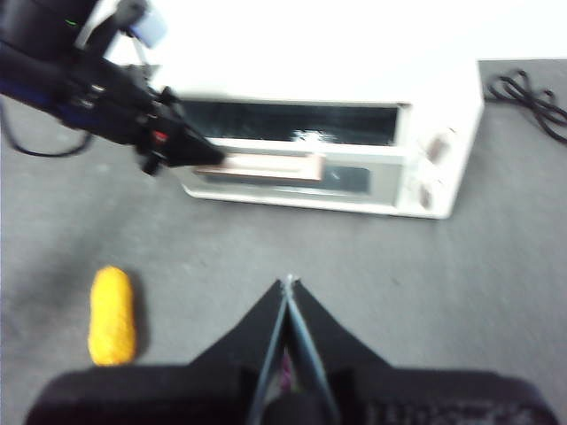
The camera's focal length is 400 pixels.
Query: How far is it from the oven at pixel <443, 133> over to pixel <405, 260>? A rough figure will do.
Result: Between the oven at pixel <443, 133> and pixel <405, 260>, the distance is 7 inches.
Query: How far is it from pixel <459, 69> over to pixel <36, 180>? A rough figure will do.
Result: Between pixel <459, 69> and pixel <36, 180>, the distance is 26 inches.
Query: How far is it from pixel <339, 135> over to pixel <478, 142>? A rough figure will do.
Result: Between pixel <339, 135> and pixel <478, 142>, the distance is 11 inches.
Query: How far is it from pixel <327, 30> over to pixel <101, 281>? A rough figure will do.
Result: Between pixel <327, 30> and pixel <101, 281>, the distance is 16 inches.
